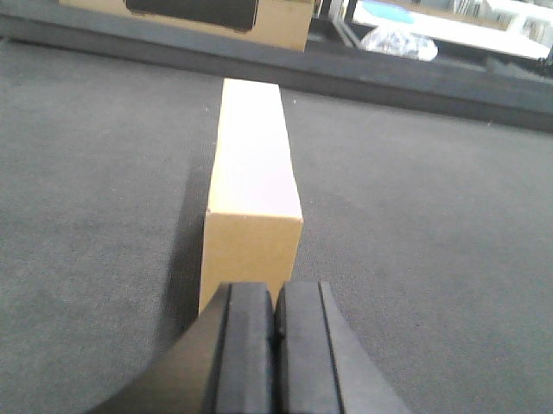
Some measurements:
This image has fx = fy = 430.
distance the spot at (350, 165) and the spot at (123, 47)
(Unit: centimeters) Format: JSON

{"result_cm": 48.9}

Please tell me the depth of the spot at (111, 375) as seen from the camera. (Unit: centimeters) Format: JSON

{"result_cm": 29.5}

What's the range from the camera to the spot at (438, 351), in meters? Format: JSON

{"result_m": 0.374}

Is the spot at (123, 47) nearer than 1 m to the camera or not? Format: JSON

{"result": true}

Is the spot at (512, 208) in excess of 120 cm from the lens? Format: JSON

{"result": false}

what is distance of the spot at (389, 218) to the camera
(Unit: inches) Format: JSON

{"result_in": 21.3}

